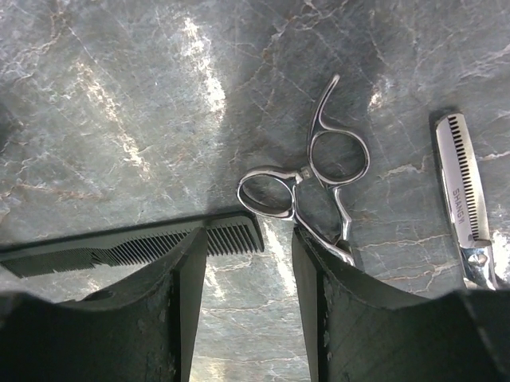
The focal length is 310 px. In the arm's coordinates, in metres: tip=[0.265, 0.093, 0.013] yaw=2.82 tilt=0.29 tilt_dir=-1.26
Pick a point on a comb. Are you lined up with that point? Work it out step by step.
Comb: at (233, 232)
Where the gripper would land: (250, 229)
Offset right in the image ≈ -0.009 m
Offset up in the image ≈ -0.004 m
Image right, in the arm's axes = (cos(yaw), sin(yaw)) = (cos(2.82), sin(2.82)) = (-0.949, 0.316)
Image up, in the arm's axes = (-sin(yaw), cos(yaw)) = (-0.316, -0.949)
Move = offset right × image right + offset up × image up = -0.009 × (-0.949, 0.316) + (-0.004) × (-0.316, -0.949) = (0.010, 0.001) m
New position = tip + move = (0.265, 0.093) + (0.010, 0.001) = (0.275, 0.094) m
Length of the move = √(0.010² + 0.001²) = 0.010 m
Lined up (within 0.02 m)? 0.010 < 0.02, so yes
